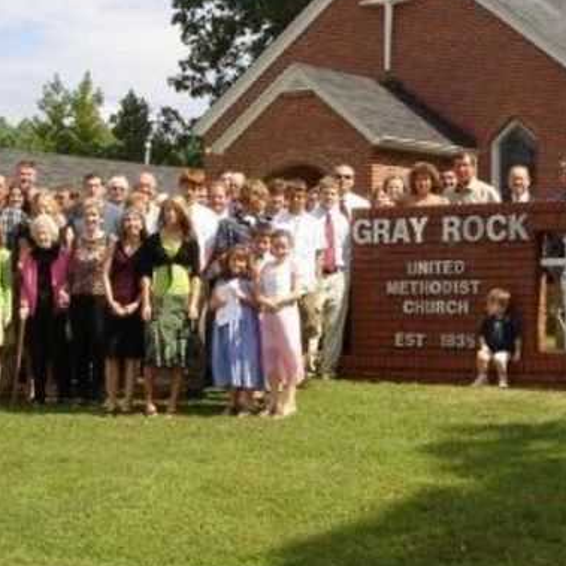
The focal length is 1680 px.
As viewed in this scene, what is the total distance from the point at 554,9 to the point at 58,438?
64.2 ft

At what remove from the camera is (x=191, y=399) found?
50.7 feet

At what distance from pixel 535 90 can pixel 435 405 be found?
51.6 ft

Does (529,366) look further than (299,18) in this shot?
No

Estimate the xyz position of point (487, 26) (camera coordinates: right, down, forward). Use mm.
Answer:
(3583, -4500, 29116)

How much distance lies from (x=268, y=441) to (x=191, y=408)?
2.27 metres

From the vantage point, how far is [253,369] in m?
14.1

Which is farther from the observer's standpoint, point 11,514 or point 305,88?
point 305,88

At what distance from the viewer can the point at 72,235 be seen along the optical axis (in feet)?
50.6

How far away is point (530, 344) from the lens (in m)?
15.1

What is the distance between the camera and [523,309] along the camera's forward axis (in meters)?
15.2

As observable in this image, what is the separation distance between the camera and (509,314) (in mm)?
15260

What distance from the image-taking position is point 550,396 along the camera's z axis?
13882 millimetres

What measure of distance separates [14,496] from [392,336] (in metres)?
5.13

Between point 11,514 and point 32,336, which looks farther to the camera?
point 32,336

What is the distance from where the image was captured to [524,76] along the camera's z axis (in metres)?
28.6

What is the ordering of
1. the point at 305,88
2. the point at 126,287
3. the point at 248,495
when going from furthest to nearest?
the point at 305,88 > the point at 126,287 > the point at 248,495

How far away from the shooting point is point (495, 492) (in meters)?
10.8

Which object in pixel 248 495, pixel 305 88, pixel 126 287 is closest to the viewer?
pixel 248 495

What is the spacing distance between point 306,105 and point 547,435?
54.4ft

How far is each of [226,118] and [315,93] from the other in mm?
4996

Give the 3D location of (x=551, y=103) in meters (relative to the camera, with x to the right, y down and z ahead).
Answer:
(4.58, -3.05, 28.29)

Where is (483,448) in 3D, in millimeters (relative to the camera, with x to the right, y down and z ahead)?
(1410, 1167, 11857)
